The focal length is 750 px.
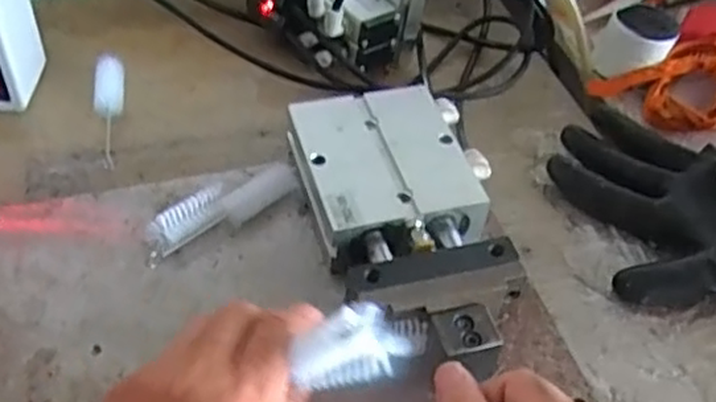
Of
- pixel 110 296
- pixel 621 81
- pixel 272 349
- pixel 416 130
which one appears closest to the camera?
pixel 272 349

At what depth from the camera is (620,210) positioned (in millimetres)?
491

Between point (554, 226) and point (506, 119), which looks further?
point (506, 119)

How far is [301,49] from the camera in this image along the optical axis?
1.909 ft

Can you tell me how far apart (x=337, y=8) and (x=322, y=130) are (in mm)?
114

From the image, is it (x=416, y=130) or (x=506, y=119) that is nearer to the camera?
(x=416, y=130)

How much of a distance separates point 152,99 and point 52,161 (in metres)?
0.084

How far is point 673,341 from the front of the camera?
1.444ft

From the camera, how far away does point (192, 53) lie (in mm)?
594

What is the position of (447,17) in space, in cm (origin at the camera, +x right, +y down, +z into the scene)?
(7.9, -16.2, 66.6)

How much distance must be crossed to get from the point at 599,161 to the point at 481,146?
3.28 inches

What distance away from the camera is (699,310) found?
453mm

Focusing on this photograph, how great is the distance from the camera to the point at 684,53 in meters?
0.578

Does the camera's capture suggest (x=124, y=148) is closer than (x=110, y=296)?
No

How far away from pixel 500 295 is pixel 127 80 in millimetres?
325

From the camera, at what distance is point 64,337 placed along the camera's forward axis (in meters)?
0.403

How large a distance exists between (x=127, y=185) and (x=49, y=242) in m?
0.063

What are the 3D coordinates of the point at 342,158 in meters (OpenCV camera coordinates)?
(-0.009, -0.026, 0.454)

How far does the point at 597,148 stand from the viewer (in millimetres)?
520

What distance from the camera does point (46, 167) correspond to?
503mm

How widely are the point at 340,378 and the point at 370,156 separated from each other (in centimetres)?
16.6

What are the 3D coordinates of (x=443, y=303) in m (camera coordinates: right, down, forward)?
(0.043, 0.052, 0.383)

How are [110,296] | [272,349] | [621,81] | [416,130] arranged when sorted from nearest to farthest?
[272,349], [110,296], [416,130], [621,81]
